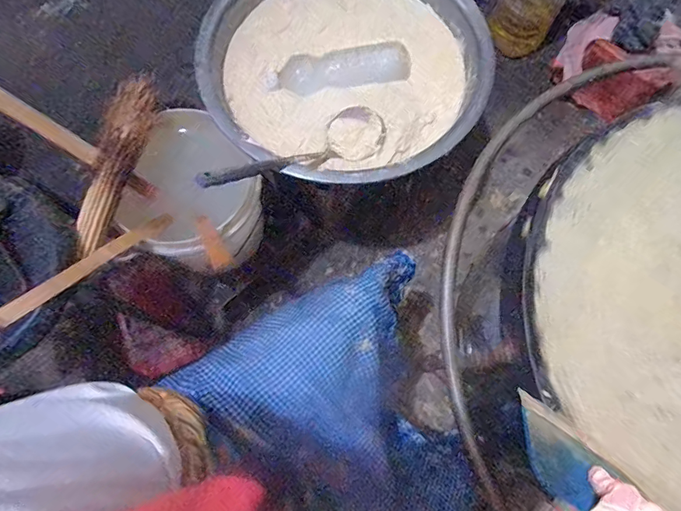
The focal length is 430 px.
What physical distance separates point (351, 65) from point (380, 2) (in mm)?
151

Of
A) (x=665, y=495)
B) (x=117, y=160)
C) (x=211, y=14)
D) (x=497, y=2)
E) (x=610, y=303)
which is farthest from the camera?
(x=497, y=2)

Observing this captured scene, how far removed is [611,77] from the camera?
64.2cm

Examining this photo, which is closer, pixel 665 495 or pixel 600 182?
pixel 665 495

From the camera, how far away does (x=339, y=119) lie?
0.82 meters

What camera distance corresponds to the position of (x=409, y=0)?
866mm

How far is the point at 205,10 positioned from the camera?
807 millimetres

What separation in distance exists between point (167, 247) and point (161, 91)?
275 millimetres

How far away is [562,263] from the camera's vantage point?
1.706 ft

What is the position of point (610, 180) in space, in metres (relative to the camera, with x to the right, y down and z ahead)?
(0.345, -0.096, 0.548)

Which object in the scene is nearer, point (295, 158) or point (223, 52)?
point (295, 158)

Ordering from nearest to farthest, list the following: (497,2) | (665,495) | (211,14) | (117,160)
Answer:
(665,495) < (117,160) < (211,14) < (497,2)

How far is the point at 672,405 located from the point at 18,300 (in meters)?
0.75

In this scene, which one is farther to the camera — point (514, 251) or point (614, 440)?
point (514, 251)

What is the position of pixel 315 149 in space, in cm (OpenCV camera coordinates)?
(-4.6, -19.7, 79.8)

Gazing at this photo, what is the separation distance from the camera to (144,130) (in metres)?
0.72

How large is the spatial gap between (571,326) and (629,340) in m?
0.07

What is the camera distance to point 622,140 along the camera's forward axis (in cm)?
56.8

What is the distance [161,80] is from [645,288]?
0.80m

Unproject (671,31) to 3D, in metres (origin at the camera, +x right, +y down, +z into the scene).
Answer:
(0.782, -0.530, 1.014)

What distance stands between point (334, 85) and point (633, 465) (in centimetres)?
74.3

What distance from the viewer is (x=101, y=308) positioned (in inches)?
26.04

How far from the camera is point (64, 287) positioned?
541mm
